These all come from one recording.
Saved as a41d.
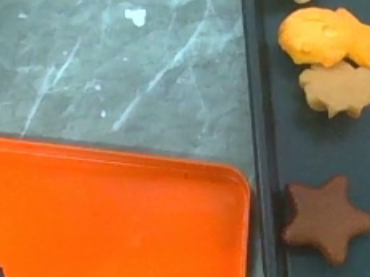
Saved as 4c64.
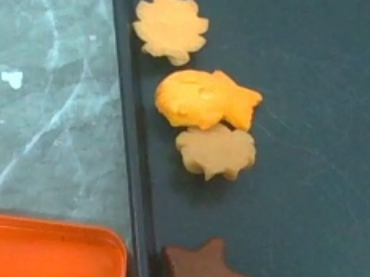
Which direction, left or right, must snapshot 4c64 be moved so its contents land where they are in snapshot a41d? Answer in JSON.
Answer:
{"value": "right"}
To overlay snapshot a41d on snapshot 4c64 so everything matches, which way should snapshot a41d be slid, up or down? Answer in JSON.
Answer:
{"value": "down"}
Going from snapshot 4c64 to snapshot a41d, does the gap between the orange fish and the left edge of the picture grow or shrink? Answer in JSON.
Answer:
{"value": "grow"}
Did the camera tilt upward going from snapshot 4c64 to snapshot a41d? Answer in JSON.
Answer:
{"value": "no"}
